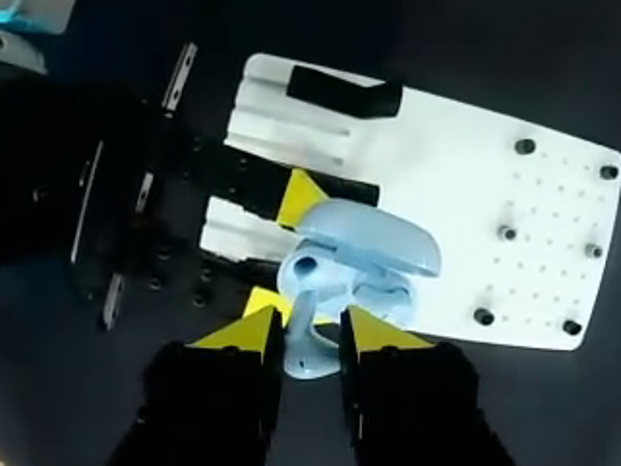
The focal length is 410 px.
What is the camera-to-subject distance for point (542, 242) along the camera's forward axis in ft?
0.853

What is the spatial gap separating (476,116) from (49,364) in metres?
0.396

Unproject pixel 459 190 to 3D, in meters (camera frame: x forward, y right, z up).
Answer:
(0.259, 0.098, 0.026)

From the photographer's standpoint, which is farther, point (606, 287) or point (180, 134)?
point (606, 287)

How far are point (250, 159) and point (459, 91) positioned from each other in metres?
0.177

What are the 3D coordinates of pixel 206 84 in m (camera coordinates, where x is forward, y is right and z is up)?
(0.264, -0.073, 0.101)

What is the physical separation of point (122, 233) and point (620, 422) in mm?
432

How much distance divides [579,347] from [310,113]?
279mm

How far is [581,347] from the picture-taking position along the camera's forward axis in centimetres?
27.2

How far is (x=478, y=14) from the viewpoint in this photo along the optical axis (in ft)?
0.815

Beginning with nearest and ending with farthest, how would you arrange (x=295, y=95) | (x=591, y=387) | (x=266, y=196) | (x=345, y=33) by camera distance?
(x=266, y=196)
(x=295, y=95)
(x=345, y=33)
(x=591, y=387)

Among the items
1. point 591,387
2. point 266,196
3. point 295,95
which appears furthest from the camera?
point 591,387

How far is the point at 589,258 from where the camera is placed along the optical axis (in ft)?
0.850

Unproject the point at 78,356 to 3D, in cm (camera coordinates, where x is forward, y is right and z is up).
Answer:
(29.2, -19.1, -11.0)

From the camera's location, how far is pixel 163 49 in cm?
26.3

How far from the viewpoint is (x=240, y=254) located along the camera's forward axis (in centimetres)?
27.0

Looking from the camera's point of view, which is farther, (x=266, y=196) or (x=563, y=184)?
(x=563, y=184)

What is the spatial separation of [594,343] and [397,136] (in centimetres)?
23.9

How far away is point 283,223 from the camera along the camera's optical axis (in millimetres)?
148

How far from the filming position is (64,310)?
288mm

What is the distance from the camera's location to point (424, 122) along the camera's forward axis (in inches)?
10.03

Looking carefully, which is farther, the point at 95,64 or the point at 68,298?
the point at 68,298

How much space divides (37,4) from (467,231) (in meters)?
0.349
